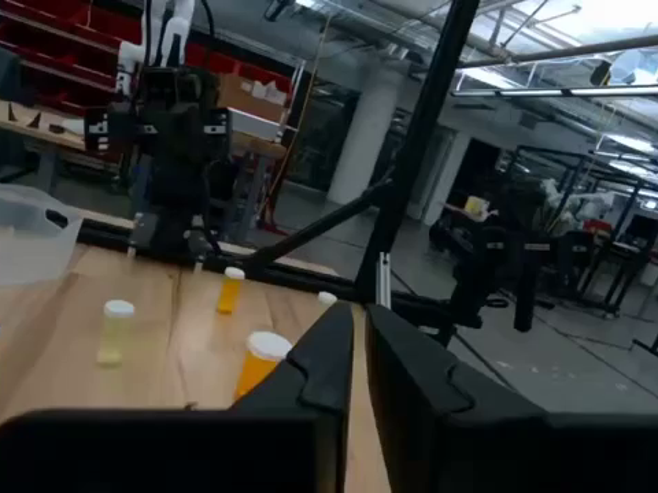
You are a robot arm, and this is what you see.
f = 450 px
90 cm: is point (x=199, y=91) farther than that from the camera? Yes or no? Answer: no
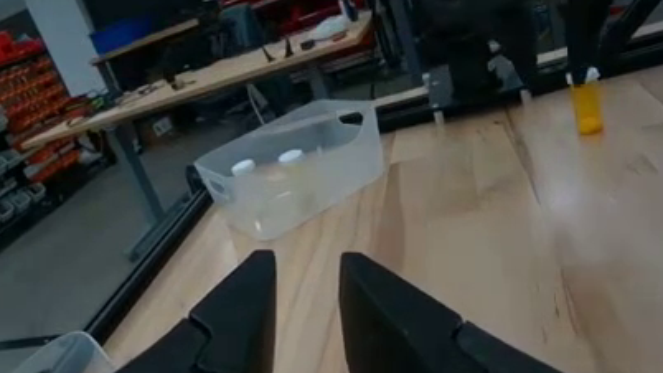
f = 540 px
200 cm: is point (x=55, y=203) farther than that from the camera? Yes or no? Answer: yes
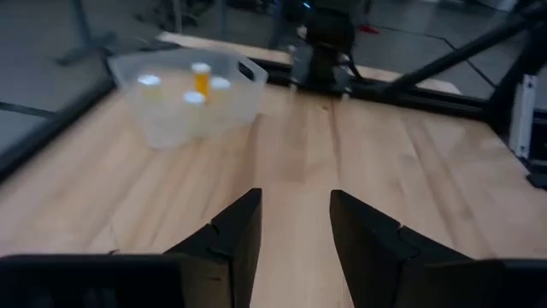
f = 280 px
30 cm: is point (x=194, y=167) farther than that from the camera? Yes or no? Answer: yes
